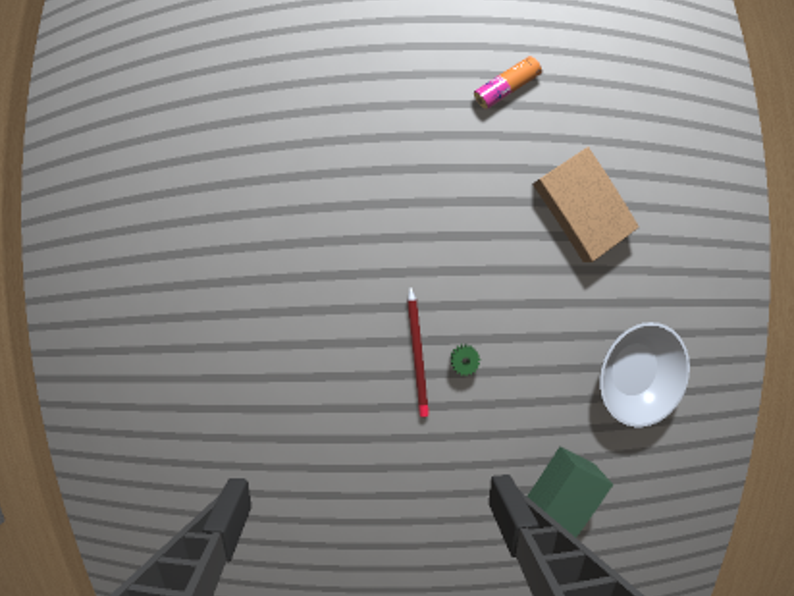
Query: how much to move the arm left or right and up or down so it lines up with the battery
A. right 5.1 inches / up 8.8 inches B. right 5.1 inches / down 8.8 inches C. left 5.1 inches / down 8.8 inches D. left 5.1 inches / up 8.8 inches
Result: A
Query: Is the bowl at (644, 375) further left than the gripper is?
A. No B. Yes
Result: A
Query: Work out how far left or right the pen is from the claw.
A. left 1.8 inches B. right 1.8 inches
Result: B
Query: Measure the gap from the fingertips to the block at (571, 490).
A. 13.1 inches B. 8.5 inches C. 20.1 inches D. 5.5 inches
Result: A
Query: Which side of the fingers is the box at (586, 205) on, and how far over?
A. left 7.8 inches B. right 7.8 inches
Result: B
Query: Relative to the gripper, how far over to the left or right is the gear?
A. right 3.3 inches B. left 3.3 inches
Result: A
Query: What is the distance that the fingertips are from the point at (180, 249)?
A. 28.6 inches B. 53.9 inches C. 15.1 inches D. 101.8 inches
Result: C
